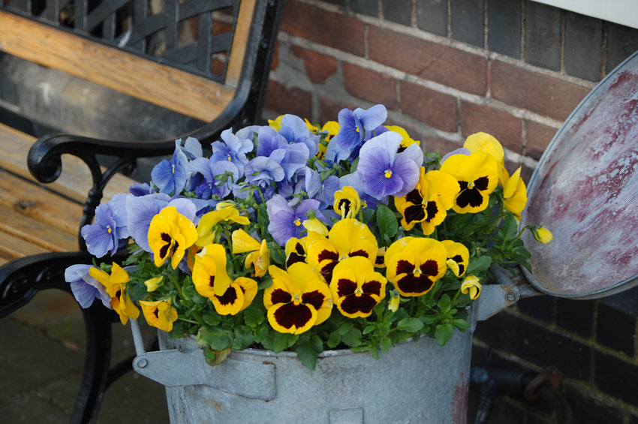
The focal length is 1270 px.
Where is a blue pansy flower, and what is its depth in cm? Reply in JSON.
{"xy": [389, 166], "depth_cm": 117.8}
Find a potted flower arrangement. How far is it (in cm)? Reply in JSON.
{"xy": [310, 236], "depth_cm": 114.9}
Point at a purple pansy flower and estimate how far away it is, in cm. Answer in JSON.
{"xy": [151, 209], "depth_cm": 121.4}
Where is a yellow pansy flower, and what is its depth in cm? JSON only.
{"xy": [341, 246], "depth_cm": 115.4}
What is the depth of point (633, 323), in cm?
158.2
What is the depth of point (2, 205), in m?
1.776
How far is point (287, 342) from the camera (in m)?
1.152
